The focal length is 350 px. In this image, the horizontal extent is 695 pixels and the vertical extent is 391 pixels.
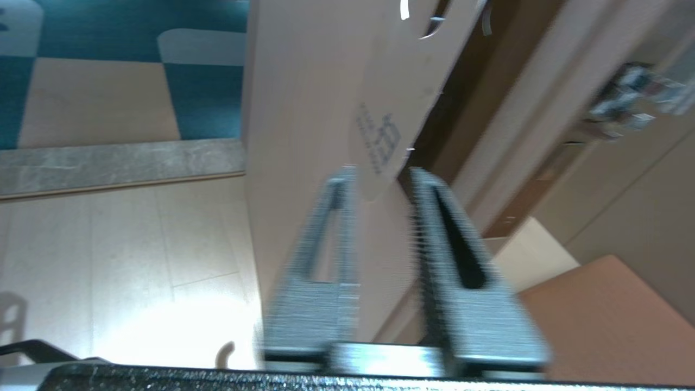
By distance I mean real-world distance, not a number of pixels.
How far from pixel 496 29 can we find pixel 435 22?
0.157ft

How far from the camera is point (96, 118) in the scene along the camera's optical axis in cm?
147.9

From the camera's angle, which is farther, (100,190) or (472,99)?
(100,190)

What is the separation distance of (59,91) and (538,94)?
198.2 cm

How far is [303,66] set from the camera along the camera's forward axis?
568 millimetres

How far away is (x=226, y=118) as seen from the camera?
1680mm

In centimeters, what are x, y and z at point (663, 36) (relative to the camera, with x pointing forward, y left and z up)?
(14.8, -13.5, 7.0)

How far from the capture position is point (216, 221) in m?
1.239

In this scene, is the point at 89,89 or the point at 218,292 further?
the point at 89,89

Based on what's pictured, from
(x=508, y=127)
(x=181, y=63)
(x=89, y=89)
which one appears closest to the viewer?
(x=508, y=127)

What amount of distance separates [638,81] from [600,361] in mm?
610

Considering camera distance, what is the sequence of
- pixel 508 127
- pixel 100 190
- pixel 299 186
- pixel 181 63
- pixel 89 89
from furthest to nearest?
pixel 181 63
pixel 89 89
pixel 100 190
pixel 299 186
pixel 508 127

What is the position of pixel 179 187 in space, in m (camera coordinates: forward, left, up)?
(1.303, 0.633, 0.046)

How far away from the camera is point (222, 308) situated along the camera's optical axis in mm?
1038

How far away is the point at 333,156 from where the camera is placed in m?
0.470

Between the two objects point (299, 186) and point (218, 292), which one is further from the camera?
point (218, 292)

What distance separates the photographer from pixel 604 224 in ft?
2.717

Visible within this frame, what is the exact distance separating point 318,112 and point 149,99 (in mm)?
1495

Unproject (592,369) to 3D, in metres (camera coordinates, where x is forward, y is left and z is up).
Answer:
(0.570, -0.400, -0.279)

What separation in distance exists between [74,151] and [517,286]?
1.546 meters

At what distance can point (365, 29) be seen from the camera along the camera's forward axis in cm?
36.1

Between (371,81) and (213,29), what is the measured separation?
8.138 feet

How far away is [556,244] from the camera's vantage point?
0.913 meters
